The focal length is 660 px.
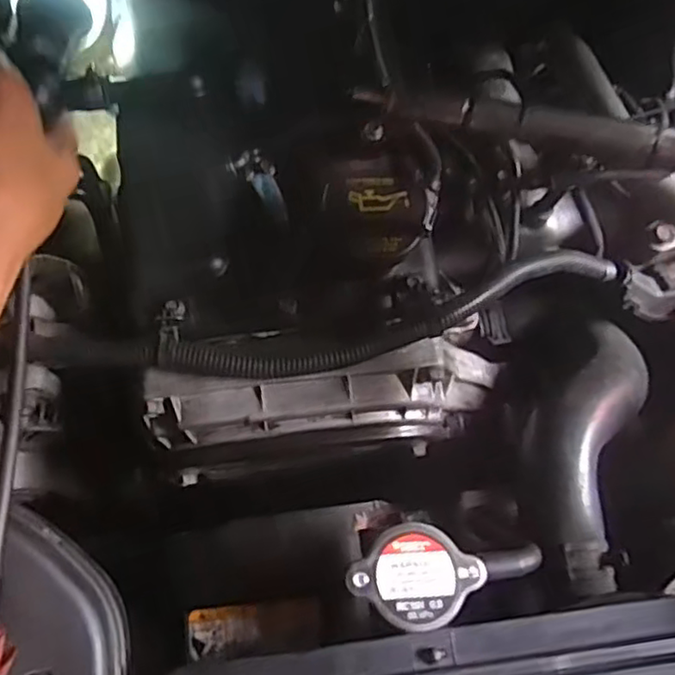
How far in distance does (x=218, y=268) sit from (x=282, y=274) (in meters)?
0.044

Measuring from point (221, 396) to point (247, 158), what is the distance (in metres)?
0.181

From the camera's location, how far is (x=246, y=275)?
0.424m

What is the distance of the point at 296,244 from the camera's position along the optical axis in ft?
1.453

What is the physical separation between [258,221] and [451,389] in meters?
0.170

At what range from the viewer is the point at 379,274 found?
0.428 m

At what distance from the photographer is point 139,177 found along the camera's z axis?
440mm

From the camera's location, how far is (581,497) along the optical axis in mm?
394

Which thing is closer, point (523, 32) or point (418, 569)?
point (418, 569)

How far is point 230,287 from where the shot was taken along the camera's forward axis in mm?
417

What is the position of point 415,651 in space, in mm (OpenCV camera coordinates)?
(35, 142, 327)

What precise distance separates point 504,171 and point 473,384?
15.4cm

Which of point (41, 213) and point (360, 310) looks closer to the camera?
point (41, 213)

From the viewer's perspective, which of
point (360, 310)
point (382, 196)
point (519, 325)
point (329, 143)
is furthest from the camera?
point (519, 325)

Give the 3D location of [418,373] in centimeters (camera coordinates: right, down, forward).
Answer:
(4.8, 2.0, 40.9)

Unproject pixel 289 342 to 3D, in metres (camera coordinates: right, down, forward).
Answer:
(-0.031, 0.001, 0.417)

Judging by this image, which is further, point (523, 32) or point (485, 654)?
point (523, 32)

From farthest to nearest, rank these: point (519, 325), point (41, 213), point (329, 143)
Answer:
point (519, 325) > point (329, 143) > point (41, 213)

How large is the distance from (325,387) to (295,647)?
149 millimetres

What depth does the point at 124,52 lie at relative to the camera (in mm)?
447

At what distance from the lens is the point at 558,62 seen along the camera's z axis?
0.534 meters

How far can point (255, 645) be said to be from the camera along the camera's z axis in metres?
0.401

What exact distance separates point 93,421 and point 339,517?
240 millimetres
